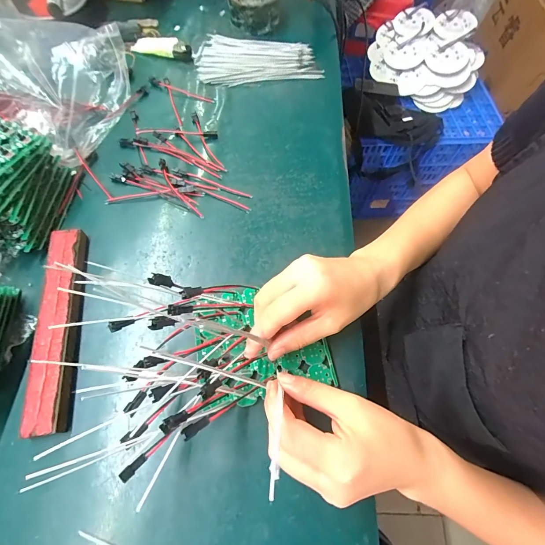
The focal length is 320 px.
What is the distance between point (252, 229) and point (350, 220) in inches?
4.51

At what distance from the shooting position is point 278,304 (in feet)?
0.811

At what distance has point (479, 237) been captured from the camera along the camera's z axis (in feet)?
0.841

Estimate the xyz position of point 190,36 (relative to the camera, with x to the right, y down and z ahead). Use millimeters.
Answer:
(-133, -382, 515)

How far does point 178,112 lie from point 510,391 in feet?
1.560

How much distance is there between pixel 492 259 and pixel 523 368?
0.082m

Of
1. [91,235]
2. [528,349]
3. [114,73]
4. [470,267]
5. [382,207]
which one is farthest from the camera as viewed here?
[382,207]

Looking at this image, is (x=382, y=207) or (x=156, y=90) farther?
(x=382, y=207)

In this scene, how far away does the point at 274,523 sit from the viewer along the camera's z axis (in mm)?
246

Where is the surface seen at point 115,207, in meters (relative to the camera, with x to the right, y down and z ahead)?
(-0.183, -0.076, 0.372)

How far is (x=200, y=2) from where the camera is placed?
56.1 centimetres

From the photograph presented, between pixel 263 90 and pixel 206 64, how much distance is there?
0.096 metres

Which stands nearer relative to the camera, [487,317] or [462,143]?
[487,317]

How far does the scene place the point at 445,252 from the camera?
0.289m

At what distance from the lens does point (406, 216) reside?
360 mm

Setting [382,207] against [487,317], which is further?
[382,207]

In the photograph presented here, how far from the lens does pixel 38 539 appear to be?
0.778 ft

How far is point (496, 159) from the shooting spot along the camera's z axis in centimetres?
30.6

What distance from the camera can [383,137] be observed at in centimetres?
87.8

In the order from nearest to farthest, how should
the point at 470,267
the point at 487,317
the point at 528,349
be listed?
the point at 528,349 < the point at 487,317 < the point at 470,267

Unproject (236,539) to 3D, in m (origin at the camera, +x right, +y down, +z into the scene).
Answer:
(-0.028, 0.203, 0.242)

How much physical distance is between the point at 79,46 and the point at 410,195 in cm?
104.1

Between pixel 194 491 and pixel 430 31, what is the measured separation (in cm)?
128.3
